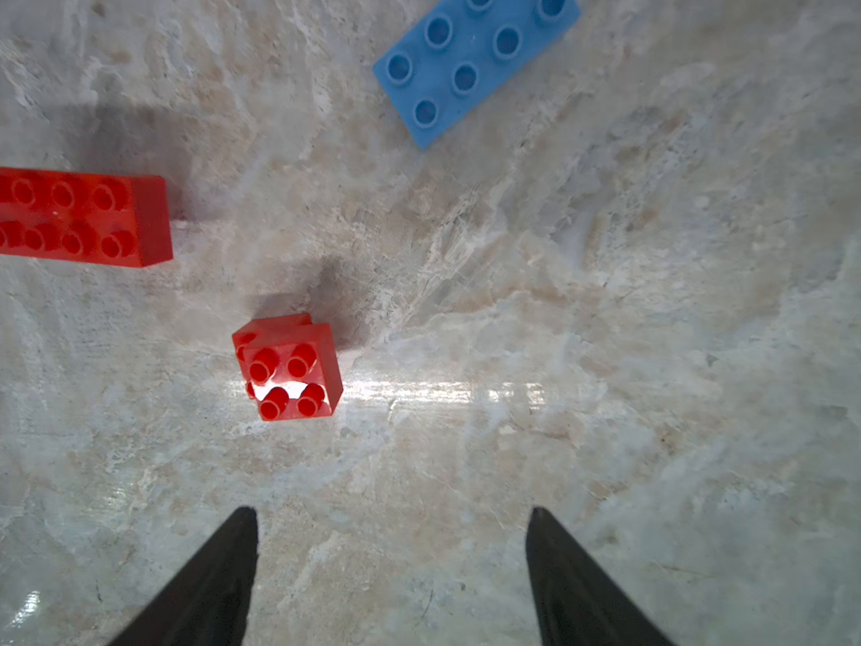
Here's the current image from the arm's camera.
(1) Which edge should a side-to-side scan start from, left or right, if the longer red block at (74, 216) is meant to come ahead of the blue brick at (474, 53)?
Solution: Left
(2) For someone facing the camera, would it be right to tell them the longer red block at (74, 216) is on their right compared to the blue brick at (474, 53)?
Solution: Yes
